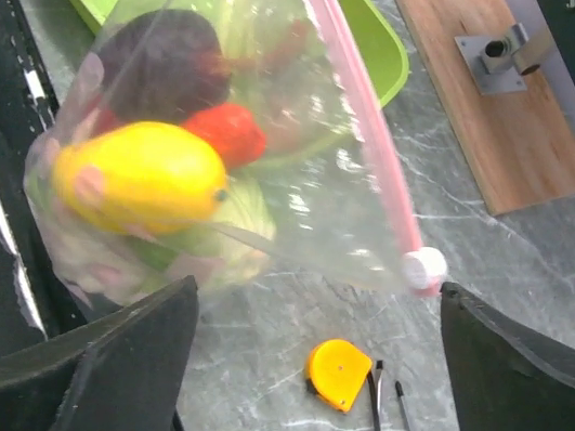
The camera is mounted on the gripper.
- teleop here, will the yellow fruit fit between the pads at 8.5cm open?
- Yes.
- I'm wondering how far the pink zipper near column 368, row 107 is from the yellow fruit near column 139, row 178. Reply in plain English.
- About 12.4cm.
